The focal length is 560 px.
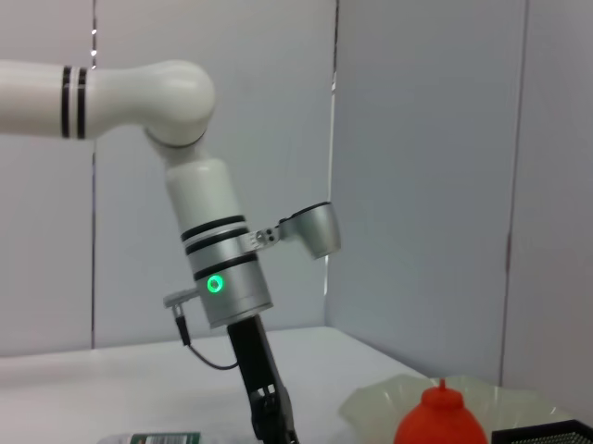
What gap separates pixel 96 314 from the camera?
0.871 meters

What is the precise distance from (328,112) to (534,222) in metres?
0.448

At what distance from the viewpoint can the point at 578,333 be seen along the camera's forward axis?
0.596 metres

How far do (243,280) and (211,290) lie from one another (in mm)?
27

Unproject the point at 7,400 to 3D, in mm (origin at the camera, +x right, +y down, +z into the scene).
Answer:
(-343, 207, 659)

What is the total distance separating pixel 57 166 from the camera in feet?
2.715

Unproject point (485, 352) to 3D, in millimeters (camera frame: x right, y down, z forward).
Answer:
(229, 163, 710)

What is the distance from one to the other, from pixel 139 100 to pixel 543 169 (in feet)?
1.427

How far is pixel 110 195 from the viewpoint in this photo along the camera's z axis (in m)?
0.863

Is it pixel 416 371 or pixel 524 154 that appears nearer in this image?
pixel 524 154

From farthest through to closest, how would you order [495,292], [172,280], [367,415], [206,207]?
[172,280], [495,292], [367,415], [206,207]

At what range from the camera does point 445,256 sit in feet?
2.505

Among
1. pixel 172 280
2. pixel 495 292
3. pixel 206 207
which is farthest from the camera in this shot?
pixel 172 280

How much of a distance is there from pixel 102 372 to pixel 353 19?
0.662 m

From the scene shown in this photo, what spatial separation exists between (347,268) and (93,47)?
52.8 cm

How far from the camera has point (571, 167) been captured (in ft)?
1.947

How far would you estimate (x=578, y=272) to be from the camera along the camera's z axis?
23.30 inches

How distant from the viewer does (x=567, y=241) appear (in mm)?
601

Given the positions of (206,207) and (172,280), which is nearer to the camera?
(206,207)

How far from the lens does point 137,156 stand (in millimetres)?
870

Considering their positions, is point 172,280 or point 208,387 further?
point 172,280

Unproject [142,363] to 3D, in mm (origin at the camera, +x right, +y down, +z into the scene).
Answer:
(-229, 200, 805)

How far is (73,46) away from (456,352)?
67.9cm
